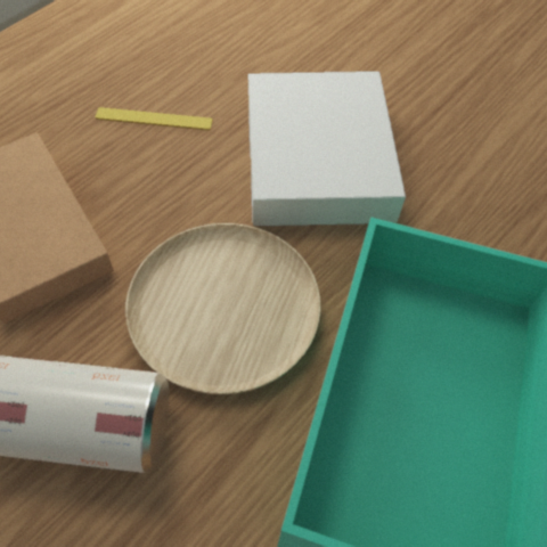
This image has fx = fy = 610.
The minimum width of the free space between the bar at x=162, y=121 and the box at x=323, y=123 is 3.7 cm.
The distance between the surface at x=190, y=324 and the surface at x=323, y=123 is 22.4 cm.
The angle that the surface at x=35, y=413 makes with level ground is 22°.
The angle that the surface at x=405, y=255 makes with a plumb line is 0°.
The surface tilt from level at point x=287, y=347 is 1°.
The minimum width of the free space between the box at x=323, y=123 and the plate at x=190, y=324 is 1.1 cm.
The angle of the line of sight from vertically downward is 32°.
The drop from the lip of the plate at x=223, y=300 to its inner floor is 1.1 cm.
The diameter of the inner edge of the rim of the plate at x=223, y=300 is 15.2 cm.
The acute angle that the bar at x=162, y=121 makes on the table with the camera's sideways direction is 7°.
